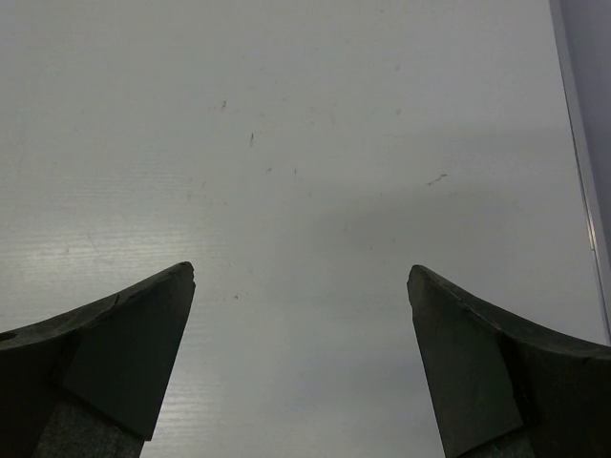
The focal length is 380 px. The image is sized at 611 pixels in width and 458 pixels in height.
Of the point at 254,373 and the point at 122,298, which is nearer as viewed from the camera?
the point at 122,298

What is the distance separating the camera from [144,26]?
307 millimetres

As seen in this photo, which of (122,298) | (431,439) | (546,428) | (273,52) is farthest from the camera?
(273,52)

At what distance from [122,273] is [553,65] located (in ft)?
1.286

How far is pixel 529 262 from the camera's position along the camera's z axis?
0.955 ft

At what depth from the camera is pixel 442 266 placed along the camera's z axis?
286 mm

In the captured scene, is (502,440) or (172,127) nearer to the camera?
(502,440)

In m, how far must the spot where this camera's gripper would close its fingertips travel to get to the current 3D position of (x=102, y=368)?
0.077

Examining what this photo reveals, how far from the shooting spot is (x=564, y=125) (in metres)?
0.313

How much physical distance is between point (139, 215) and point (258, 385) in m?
0.152

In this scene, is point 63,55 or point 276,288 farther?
point 63,55

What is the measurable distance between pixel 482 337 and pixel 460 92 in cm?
28.0

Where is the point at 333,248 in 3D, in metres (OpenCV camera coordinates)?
(0.015, 0.016, 0.284)

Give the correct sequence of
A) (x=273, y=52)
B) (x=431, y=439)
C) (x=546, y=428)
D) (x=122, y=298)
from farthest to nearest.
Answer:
(x=273, y=52) → (x=431, y=439) → (x=122, y=298) → (x=546, y=428)

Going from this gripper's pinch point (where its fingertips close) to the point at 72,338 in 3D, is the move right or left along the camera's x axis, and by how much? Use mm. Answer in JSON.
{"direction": "left", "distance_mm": 45}

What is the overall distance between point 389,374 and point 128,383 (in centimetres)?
21.1

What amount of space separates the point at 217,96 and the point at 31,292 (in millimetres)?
199

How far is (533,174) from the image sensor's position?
0.304 m

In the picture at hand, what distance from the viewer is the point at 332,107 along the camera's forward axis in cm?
30.4

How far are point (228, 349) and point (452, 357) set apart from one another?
20.0 centimetres

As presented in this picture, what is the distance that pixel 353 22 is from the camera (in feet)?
1.045

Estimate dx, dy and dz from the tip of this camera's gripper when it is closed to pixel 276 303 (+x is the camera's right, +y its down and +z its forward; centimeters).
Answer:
(-2.2, 3.8, 12.6)

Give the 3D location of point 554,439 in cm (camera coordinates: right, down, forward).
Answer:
(4.1, 3.6, 6.3)

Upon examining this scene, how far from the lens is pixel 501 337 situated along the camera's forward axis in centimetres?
7.8

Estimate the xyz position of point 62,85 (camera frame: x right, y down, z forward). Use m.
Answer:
(-0.199, -0.112, 0.295)

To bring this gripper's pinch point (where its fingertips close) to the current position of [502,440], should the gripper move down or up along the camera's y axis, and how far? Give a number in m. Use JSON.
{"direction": "down", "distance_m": 0.025}

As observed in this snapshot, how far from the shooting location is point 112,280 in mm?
271
